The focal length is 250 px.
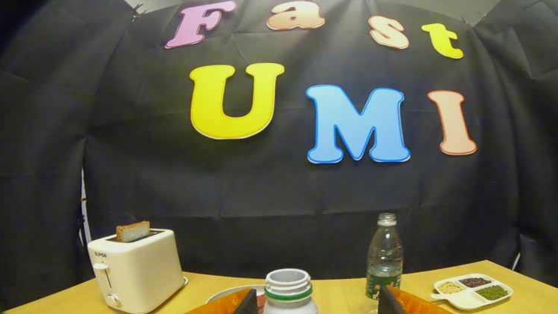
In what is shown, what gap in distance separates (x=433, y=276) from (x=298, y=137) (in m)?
0.594

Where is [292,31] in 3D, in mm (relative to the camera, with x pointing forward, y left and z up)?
(855, -27, 575)

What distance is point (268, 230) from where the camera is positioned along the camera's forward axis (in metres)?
0.690

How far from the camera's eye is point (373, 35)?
33.63 inches

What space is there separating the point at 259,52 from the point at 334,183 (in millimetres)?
595

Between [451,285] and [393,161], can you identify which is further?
[393,161]

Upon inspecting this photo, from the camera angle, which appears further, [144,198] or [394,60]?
[394,60]

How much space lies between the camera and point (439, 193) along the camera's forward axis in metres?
0.706

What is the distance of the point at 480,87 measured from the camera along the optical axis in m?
0.784

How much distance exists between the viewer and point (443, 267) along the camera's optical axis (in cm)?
64.6

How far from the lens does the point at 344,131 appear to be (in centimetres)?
75.8

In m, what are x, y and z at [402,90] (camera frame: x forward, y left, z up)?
(0.793, -0.432, 0.298)

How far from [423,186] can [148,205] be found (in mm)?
910

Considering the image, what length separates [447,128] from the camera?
0.759 m

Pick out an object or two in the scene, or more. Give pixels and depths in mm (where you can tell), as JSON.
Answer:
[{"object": "wooden table", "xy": [534, 312]}, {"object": "white toaster", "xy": [138, 270], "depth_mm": 338}, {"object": "clear water bottle", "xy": [384, 265]}]

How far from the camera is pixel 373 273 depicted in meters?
0.292

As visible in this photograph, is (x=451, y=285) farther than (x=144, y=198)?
No

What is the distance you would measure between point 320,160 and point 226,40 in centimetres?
64.3
